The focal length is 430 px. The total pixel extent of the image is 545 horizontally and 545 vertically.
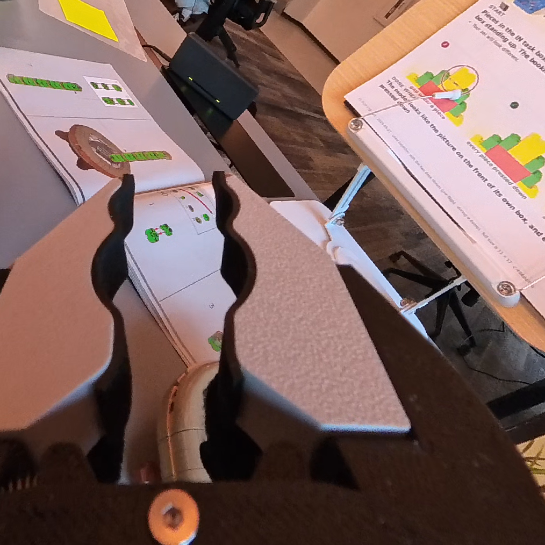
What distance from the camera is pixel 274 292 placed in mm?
91

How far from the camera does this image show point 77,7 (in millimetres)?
496

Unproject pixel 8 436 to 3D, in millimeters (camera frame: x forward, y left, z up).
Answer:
(60, 39, -24)

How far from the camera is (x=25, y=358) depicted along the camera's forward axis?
0.226ft

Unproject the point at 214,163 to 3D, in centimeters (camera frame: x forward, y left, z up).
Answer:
(49.9, 7.3, 13.2)

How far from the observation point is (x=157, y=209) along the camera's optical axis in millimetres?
344

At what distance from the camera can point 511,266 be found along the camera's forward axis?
0.408m

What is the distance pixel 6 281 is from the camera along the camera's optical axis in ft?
0.267

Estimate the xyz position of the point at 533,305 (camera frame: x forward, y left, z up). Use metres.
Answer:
(0.402, -0.197, -0.020)

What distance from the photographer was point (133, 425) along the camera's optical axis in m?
0.242

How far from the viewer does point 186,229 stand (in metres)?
0.362

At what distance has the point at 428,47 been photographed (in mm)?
445
